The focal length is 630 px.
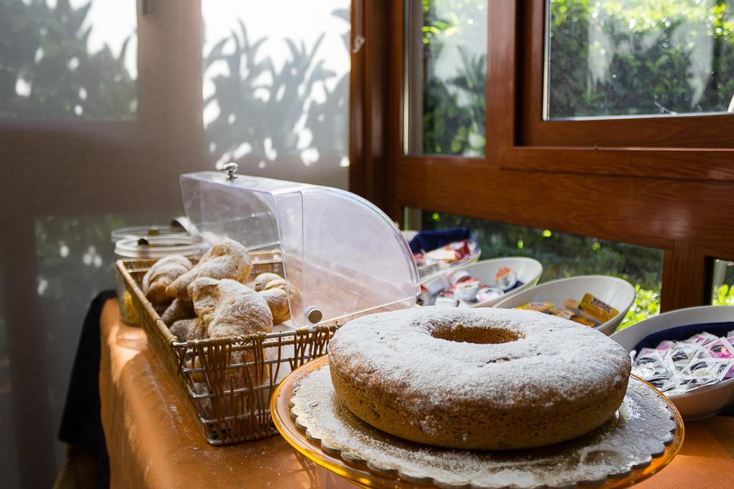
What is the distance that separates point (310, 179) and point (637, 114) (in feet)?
3.45

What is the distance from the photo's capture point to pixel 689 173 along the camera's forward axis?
1074mm

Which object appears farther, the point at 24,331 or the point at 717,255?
the point at 24,331

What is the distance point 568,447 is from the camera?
505 millimetres

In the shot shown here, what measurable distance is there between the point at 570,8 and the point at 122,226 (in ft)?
4.36

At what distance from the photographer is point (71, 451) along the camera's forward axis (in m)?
1.66

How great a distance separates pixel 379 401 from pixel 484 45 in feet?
4.42

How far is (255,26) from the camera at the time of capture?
1.90 meters

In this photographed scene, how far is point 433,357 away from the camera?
55cm

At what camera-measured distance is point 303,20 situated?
196 centimetres

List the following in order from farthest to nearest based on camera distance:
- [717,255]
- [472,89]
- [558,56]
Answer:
[472,89]
[558,56]
[717,255]

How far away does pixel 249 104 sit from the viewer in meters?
1.93

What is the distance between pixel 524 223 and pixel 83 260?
48.5 inches

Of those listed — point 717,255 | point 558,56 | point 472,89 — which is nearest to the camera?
point 717,255

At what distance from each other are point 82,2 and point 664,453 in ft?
5.84

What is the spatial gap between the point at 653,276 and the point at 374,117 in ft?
3.60

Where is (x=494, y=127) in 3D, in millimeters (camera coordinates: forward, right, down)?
(1587, 323, -297)

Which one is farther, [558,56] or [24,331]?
[24,331]

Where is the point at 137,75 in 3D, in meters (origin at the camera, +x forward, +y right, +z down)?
(1.78, -0.65, -0.48)

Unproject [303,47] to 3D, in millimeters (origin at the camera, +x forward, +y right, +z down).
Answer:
(1975, -199, -619)

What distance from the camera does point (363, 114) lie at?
2082 mm

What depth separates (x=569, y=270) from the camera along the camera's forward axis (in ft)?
4.83

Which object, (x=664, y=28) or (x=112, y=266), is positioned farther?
(x=112, y=266)
